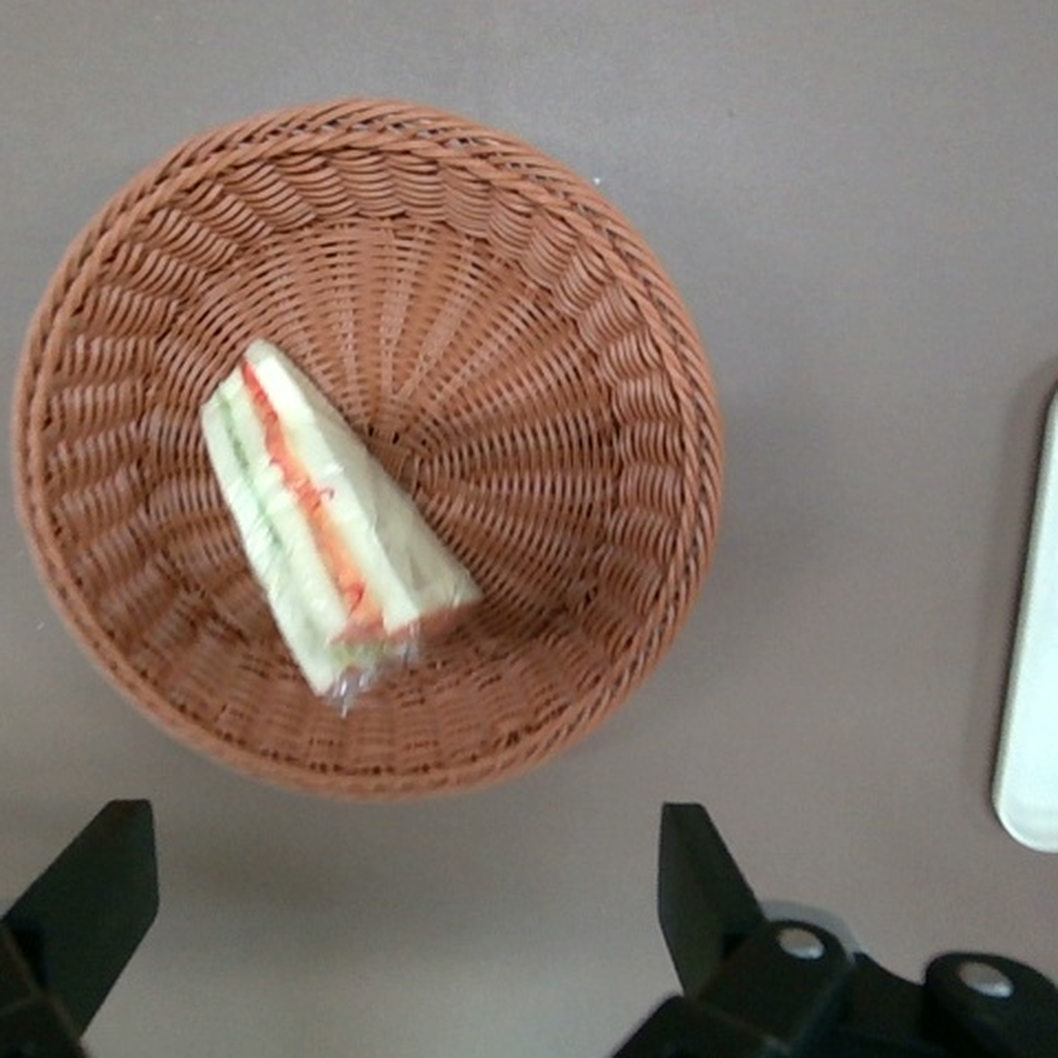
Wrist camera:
**Question:** If the sandwich and the basket at (122, 331) were each laid flat in a case, which would need the shorter case, the sandwich or the basket at (122, 331)?
A. the sandwich
B. the basket
**Answer:** A. the sandwich

**Question:** Would a computed width ratio of the sandwich over the basket at (122, 331) above one be a mistake?
A. no
B. yes
**Answer:** B. yes

**Question:** Is the sandwich lost if only the left half of the frame is kept?
A. yes
B. no
**Answer:** B. no

**Question:** Pulling the sandwich toward the side edge of the photo it's closest to: right or left?
A. left
B. right
**Answer:** A. left

